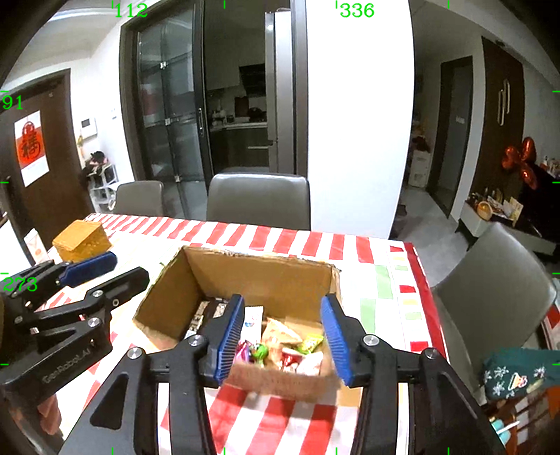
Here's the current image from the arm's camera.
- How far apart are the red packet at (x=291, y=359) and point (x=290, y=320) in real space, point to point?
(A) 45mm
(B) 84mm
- (B)
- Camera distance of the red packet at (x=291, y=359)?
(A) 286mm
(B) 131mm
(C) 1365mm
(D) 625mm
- (A)
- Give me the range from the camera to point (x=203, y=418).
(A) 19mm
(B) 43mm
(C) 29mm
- (B)
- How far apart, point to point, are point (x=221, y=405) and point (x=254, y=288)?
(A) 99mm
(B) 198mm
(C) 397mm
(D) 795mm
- (B)
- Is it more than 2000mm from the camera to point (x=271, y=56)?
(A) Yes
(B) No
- (B)
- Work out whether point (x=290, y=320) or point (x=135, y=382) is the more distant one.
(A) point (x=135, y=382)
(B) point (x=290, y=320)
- (B)
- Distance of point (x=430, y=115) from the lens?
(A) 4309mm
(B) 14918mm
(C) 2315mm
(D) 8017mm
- (C)
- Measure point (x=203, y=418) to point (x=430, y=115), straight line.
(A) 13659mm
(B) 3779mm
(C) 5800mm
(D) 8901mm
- (B)
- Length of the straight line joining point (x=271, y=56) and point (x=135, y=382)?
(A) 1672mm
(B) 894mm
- (A)
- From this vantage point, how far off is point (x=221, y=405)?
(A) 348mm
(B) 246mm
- (B)
